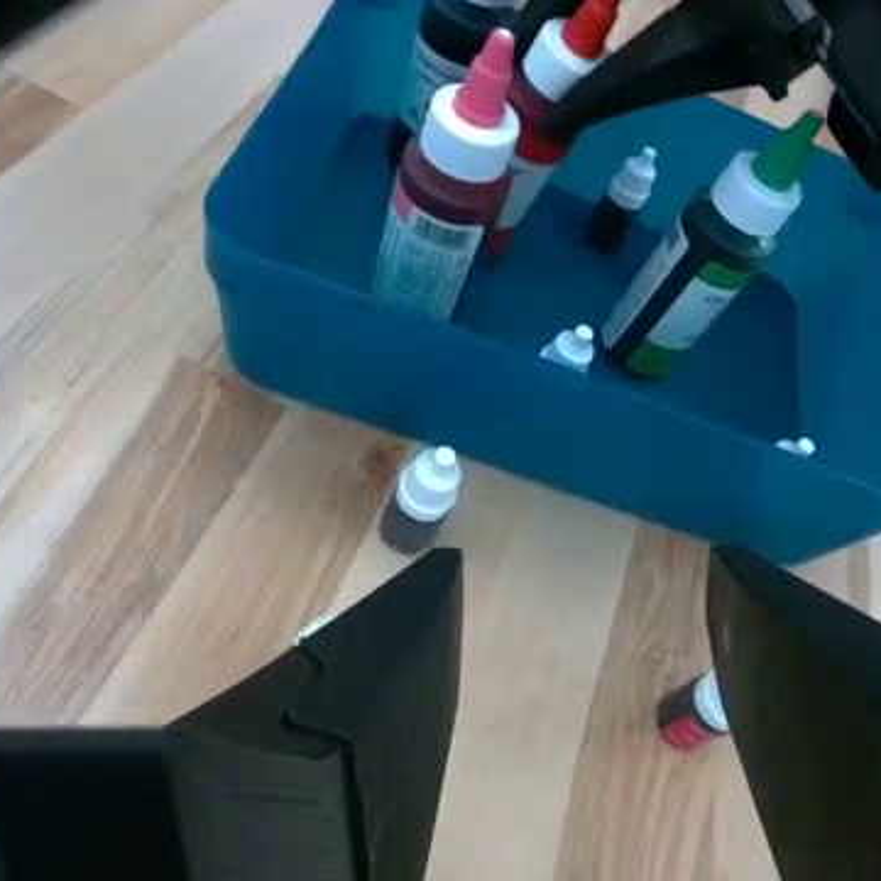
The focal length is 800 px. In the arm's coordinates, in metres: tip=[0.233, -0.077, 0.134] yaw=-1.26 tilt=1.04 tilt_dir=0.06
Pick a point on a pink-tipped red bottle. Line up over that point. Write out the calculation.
Pink-tipped red bottle: at (451, 182)
Going straight down, the gripper lands at: (355, 806)
Offset right in the picture ≈ -0.012 m, ignoring height (the point only appears right of the landing spot because of the viewpoint)
Offset up in the picture ≈ 0.152 m
Picture right, in the arm's axes = (cos(yaw), sin(yaw)) = (cos(-1.26), sin(-1.26)) = (0.306, -0.952)
Picture up, in the arm's axes = (-sin(yaw), cos(yaw)) = (0.952, 0.306)
Move = offset right × picture right + offset up × picture up = -0.012 × (0.306, -0.952) + 0.152 × (0.952, 0.306) = (0.141, 0.058) m
Target = tip + move = (0.233, -0.077) + (0.141, 0.058) = (0.374, -0.019) m
Length of the move = √(0.141² + 0.058²) = 0.152 m
Lined up before the move (within 0.02 m)? 0.152 ≥ 0.02, so no
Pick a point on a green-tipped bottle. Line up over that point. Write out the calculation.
Green-tipped bottle: at (713, 253)
Going straight down, the gripper lands at: (355, 806)
Offset right in the picture ≈ 0.084 m
Offset up in the picture ≈ 0.167 m
Picture right, in the arm's axes = (cos(yaw), sin(yaw)) = (cos(-1.26), sin(-1.26)) = (0.306, -0.952)
Picture up, in the arm's axes = (-sin(yaw), cos(yaw)) = (0.952, 0.306)
Move = offset right × picture right + offset up × picture up = 0.084 × (0.306, -0.952) + 0.167 × (0.952, 0.306) = (0.185, -0.029) m
Target = tip + move = (0.233, -0.077) + (0.185, -0.029) = (0.418, -0.106) m
Length of the move = √(0.185² + (-0.029)²) = 0.187 m
Lined up before the move (within 0.02 m)? 0.187 ≥ 0.02, so no
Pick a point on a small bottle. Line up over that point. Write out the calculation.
Small bottle: at (608, 223)
Going straight down, the gripper lands at: (355, 806)
Offset right in the picture ≈ 0.078 m
Offset up in the picture ≈ 0.246 m
Picture right, in the arm's axes = (cos(yaw), sin(yaw)) = (cos(-1.26), sin(-1.26)) = (0.306, -0.952)
Picture up, in the arm's axes = (-sin(yaw), cos(yaw)) = (0.952, 0.306)
Move = offset right × picture right + offset up × picture up = 0.078 × (0.306, -0.952) + 0.246 × (0.952, 0.306) = (0.258, 0.001) m
Target = tip + move = (0.233, -0.077) + (0.258, 0.001) = (0.491, -0.076) m
Length of the move = √(0.258² + 0.001²) = 0.258 m
Lined up before the move (within 0.02 m)? 0.258 ≥ 0.02, so no
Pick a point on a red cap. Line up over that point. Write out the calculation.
Red cap: at (581, 45)
Going straight down, the gripper lands at: (355, 806)
Offset right in the picture ≈ 0.022 m
Offset up in the picture ≈ 0.212 m
Picture right, in the arm's axes = (cos(yaw), sin(yaw)) = (cos(-1.26), sin(-1.26)) = (0.306, -0.952)
Picture up, in the arm's axes = (-sin(yaw), cos(yaw)) = (0.952, 0.306)
Move = offset right × picture right + offset up × picture up = 0.022 × (0.306, -0.952) + 0.212 × (0.952, 0.306) = (0.209, 0.044) m
Target = tip + move = (0.233, -0.077) + (0.209, 0.044) = (0.442, -0.033) m
Length of the move = √(0.209² + 0.044²) = 0.214 m
Lined up before the move (within 0.02 m)? 0.214 ≥ 0.02, so no
